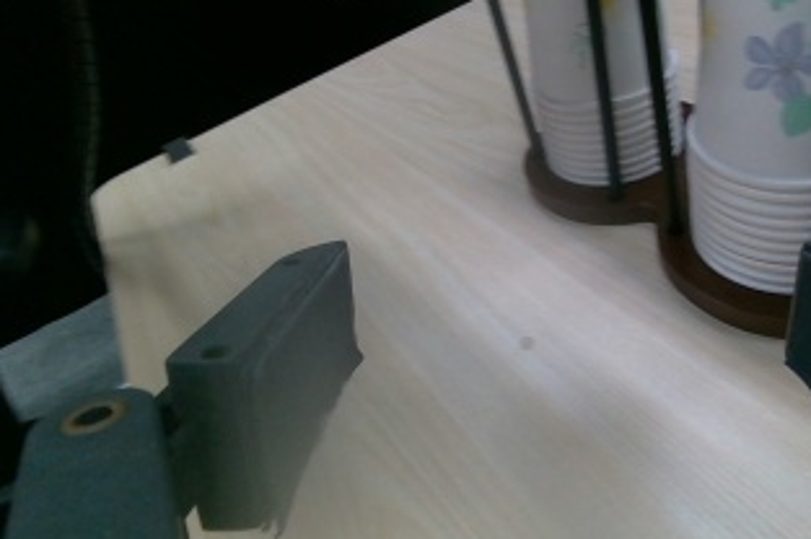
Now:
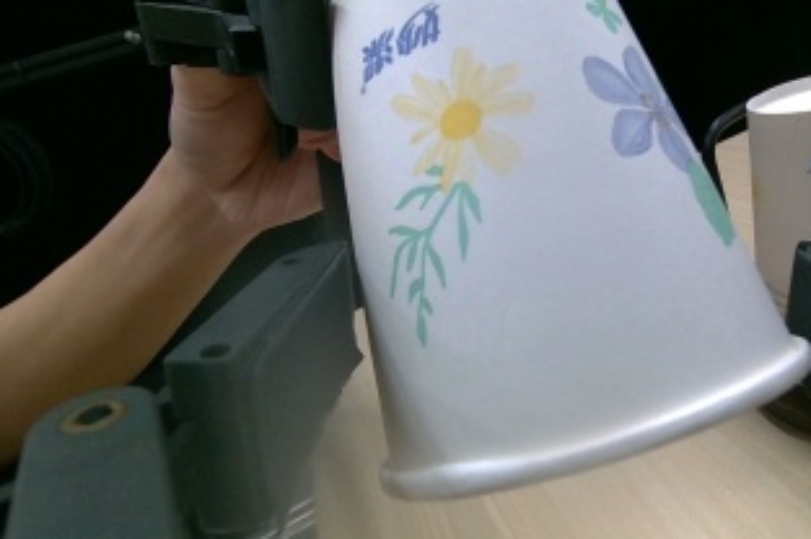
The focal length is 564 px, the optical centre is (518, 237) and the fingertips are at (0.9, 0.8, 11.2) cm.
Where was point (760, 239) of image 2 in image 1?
[532, 45]
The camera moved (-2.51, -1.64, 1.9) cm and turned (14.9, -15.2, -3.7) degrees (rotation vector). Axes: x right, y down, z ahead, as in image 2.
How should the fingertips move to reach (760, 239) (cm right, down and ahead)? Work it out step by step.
Same point in image 1: (532, 45)
Lens distortion: small
With the camera's turn undone = (532, 45) rotated by (-14.9, 15.2, 3.7) degrees = (690, 201)
Disparity in x = 690 - 760 = -70 px
Pixels from centre = 690 - 518 = 172 px
Depth = (focal length × move right - pixels from centre × move ahead) / disparity = (564 × (-2.51) - 172 × 1.9) / (-70) = (-1415.64 - 326.8) / (-70) = -1742.44 / (-70) = 24.9 cm
Right of the camera = (x - centre x) × depth / focal length = (760 - 518) × 24.9 / 564 = 10.7 cm
Down from the camera = (y - centre y) × depth / focal length = (239 - 237) × 24.9 / 564 = 0.1 cm
From the fingertips = (right, down, depth) - fingertips = (10.7, 0.1, 24.9) - (0.9, 0.8, 11.2) = (9.8, -0.7, 13.7) cm
If I closed now, would that point be between the fingertips? no
